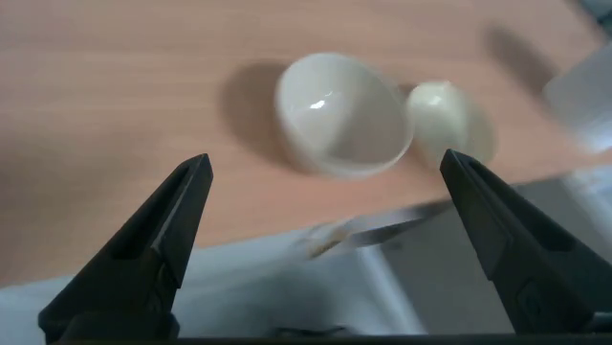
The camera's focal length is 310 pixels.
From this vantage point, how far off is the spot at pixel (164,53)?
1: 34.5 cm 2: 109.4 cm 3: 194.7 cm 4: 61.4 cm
1: 34.5 cm
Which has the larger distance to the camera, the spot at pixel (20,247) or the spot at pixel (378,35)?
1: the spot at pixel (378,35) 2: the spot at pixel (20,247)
1: the spot at pixel (378,35)
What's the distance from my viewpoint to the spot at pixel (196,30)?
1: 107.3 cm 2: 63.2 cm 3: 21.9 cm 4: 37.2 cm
4: 37.2 cm
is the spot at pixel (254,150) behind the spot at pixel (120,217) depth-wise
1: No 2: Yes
2: Yes
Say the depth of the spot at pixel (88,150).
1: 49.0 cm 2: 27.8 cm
2: 27.8 cm
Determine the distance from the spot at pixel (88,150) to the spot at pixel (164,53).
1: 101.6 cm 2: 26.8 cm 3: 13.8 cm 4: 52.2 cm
3: 13.8 cm
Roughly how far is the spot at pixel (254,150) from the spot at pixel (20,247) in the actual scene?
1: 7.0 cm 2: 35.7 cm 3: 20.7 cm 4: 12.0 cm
3: 20.7 cm
